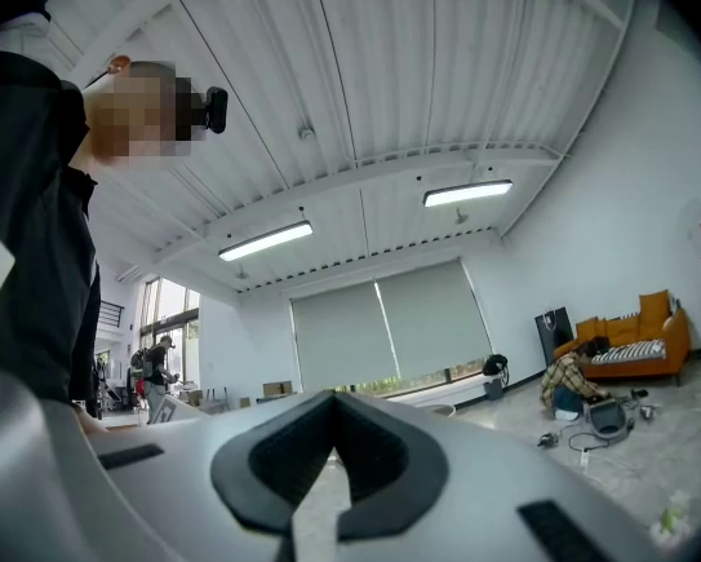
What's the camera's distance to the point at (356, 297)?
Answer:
Approx. 363 centimetres
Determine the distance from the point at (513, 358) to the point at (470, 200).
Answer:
Approx. 267 centimetres
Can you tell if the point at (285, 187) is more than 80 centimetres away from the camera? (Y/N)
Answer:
Y
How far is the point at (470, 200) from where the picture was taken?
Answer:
Approx. 255 centimetres
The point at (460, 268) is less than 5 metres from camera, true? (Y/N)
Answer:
Y
